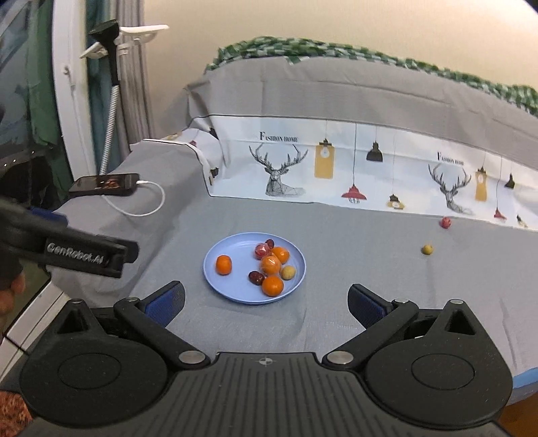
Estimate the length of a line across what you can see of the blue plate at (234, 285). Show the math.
True span ≈ 19.6 cm
Edges: (203, 268), (305, 268)
Span in the image = 305 - 203 = 102 px
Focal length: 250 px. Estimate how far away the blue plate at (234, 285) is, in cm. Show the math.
Distance from the camera = focal length × true span / span in the image = 250 × 19.6 / 102 = 48.0 cm
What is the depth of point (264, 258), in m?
0.47
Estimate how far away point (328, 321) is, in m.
0.39
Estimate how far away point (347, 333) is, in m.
0.36
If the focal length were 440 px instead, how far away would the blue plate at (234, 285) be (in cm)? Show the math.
Distance from the camera = focal length × true span / span in the image = 440 × 19.6 / 102 = 84.5 cm
